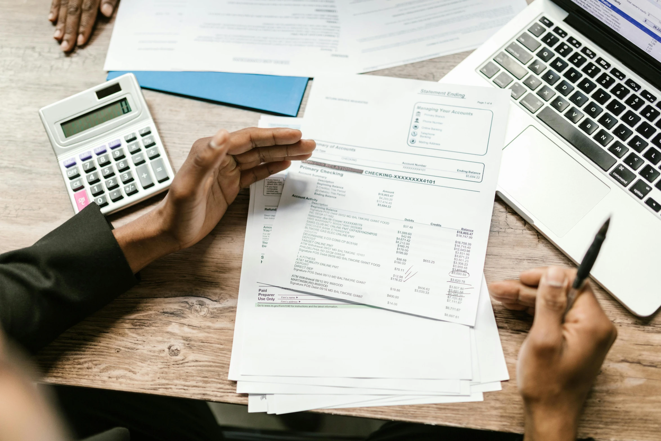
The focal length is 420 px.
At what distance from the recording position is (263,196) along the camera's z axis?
67cm

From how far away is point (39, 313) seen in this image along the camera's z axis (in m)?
0.58

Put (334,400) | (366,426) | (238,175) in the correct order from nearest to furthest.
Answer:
(334,400) < (238,175) < (366,426)

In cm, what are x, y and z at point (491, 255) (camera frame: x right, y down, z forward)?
(24, 5, 62)

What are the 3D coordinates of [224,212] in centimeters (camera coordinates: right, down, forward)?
(-17, -1, 67)

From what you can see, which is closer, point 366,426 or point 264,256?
point 264,256

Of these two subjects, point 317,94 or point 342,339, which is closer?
point 342,339

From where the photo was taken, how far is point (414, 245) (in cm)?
61

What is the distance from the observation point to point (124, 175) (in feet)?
2.20

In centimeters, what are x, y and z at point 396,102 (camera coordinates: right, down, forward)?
(11, -19, 68)

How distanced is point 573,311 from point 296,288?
0.36 metres

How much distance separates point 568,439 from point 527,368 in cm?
10

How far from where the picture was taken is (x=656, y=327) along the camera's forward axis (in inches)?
22.4

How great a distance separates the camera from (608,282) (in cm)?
56

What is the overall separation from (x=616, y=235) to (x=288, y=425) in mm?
919

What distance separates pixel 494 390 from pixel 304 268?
0.30 m

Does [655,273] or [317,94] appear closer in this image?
[655,273]

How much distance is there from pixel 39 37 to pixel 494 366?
99cm

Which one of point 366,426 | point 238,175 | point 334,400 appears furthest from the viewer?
point 366,426

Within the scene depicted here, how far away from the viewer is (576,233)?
23.2 inches

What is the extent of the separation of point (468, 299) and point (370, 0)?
1.86ft

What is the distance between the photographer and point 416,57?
0.73 m

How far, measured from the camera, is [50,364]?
0.60m
